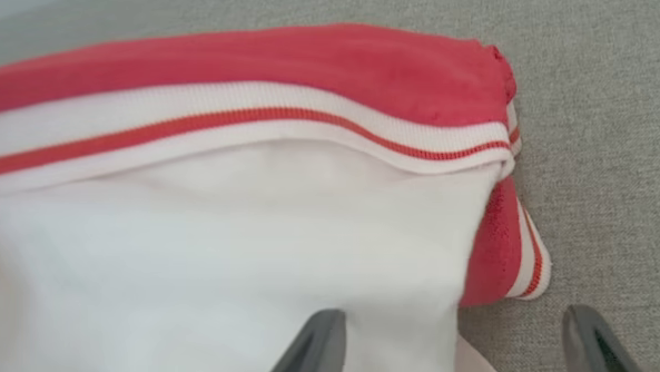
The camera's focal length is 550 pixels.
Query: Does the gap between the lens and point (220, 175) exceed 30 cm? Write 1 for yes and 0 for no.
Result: 0
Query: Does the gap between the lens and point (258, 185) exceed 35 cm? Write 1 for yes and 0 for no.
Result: 0
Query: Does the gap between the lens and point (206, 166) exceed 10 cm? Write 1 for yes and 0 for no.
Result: 1
